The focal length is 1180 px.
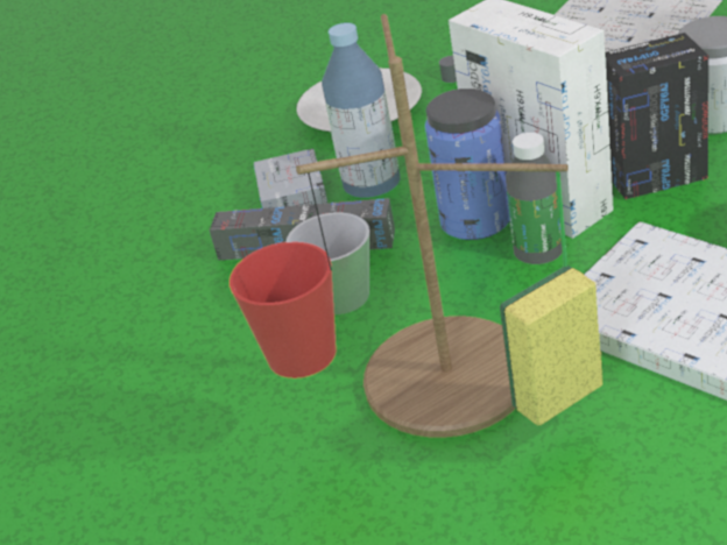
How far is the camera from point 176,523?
1.02m

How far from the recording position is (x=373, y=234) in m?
1.29

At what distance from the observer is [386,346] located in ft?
3.76

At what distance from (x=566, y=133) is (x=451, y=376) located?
27.9cm

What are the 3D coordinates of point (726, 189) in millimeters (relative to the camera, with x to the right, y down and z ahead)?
(394, -90, 1282)

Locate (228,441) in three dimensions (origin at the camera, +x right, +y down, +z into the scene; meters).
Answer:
(-0.124, 0.157, 1.096)

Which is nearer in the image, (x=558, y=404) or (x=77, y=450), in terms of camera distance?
(x=558, y=404)

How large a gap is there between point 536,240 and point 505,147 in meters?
0.12

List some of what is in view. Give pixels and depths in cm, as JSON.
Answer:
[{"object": "box", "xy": [286, 182], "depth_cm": 139.0}, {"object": "sponge", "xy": [552, 344], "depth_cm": 94.6}, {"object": "bottle", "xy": [358, 114], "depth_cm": 132.3}]

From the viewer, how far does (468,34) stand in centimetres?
122.0

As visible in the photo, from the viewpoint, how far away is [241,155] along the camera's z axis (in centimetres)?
151.8

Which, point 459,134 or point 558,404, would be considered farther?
point 459,134

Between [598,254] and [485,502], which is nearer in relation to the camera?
[485,502]

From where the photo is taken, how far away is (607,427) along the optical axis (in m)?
1.03

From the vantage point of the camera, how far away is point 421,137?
147.7 centimetres

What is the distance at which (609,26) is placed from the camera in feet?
5.36

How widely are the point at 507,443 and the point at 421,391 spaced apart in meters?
0.10

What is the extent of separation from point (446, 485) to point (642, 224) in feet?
1.25
